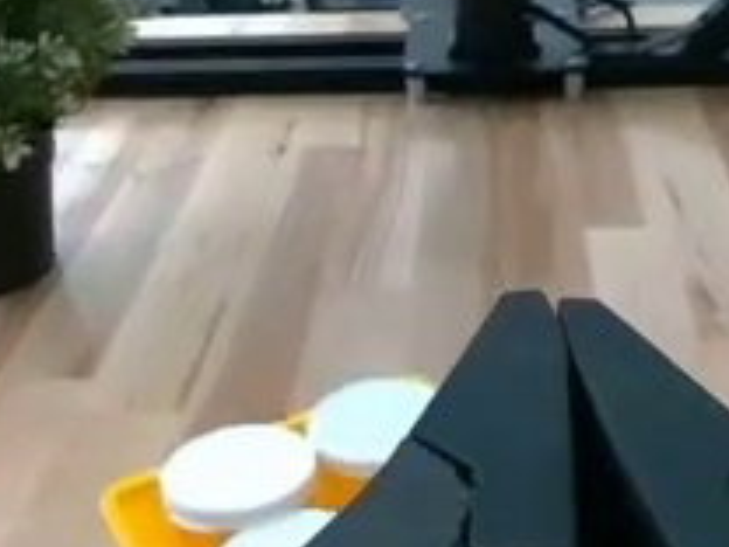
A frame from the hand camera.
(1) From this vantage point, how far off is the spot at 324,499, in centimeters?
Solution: approx. 33.5cm
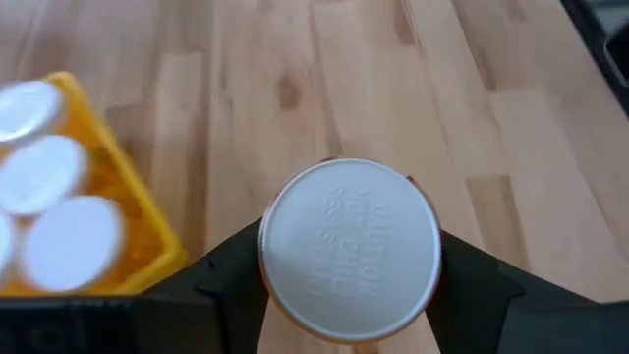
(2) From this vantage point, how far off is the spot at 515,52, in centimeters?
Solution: approx. 25.8cm
